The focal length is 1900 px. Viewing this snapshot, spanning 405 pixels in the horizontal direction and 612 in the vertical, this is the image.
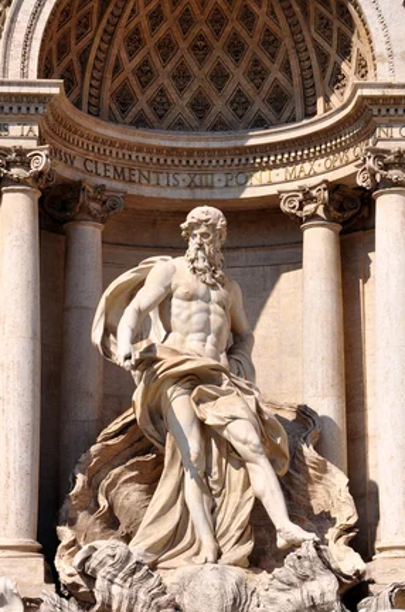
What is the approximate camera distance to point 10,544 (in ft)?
69.1

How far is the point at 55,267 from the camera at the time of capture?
78.9 feet

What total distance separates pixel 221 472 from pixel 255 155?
15.8 ft

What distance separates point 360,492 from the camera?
76.1 ft

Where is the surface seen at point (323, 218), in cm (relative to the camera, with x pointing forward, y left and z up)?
(2362, -150, 108)

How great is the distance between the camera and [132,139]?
78.4 feet

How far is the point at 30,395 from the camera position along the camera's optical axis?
849 inches

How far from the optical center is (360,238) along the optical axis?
2409cm

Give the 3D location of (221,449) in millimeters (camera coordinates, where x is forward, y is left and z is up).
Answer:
(21365, -215, -1618)

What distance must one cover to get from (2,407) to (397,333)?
4.65 m

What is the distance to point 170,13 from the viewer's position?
2428cm

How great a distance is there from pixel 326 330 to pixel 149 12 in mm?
4674

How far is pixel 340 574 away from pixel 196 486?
1.87 metres

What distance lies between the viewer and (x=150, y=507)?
70.1 feet

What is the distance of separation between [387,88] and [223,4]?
2998mm

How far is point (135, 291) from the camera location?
72.5ft

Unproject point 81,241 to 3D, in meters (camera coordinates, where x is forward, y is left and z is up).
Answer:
(23.34, 1.49, 0.79)

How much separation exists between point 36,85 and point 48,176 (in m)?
1.08
